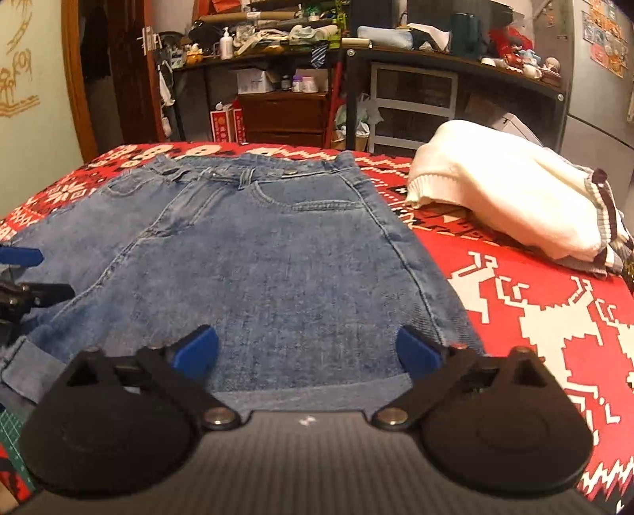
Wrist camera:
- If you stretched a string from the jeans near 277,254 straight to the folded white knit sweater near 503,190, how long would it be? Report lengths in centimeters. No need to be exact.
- approx. 21 centimeters
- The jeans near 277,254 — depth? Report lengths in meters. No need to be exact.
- approx. 0.22 meters
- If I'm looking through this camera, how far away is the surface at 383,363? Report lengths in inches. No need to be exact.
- approx. 6 inches
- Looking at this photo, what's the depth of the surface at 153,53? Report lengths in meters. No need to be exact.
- approx. 1.26 meters
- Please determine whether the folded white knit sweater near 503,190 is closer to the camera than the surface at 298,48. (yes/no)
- yes
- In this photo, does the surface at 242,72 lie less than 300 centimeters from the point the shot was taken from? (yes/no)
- yes
